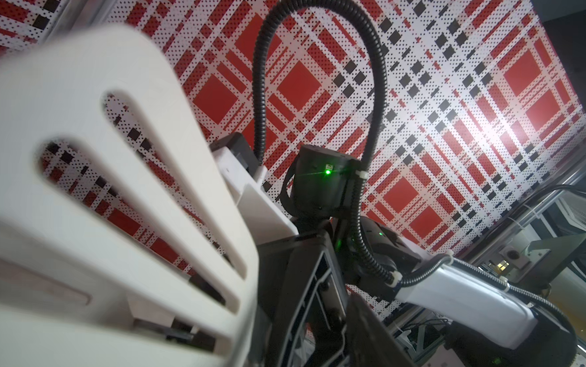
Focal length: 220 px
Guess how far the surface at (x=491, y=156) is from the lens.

around 57.0 cm

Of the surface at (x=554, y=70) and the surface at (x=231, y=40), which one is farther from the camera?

the surface at (x=554, y=70)

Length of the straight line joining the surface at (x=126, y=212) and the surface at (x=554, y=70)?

around 104.6 cm

